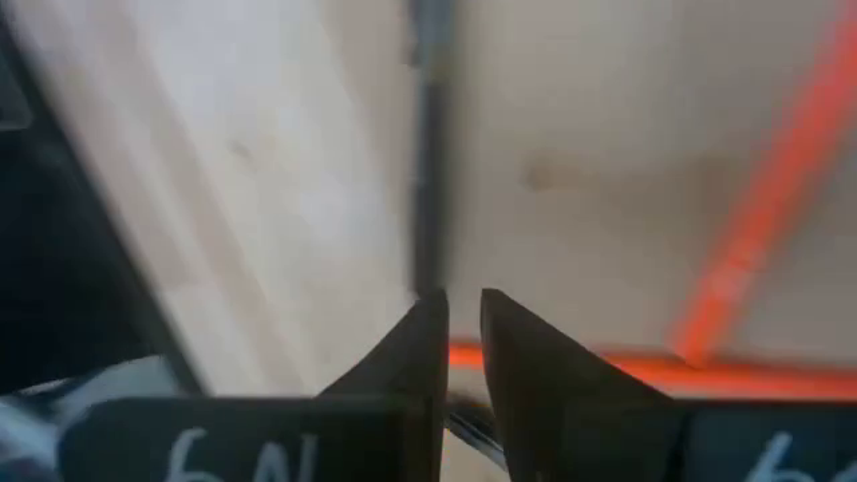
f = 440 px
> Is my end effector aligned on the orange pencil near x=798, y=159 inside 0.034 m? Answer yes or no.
No
